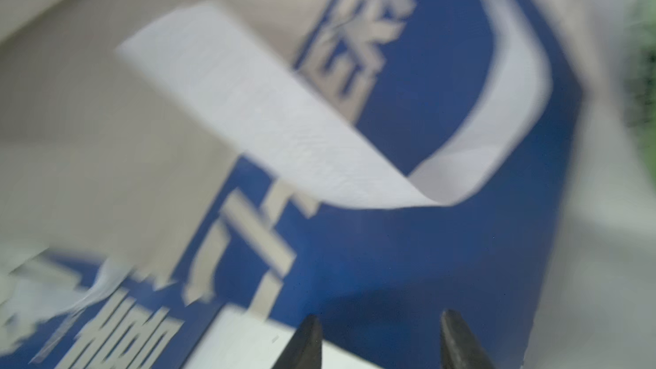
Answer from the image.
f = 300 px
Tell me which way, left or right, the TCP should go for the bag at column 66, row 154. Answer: left
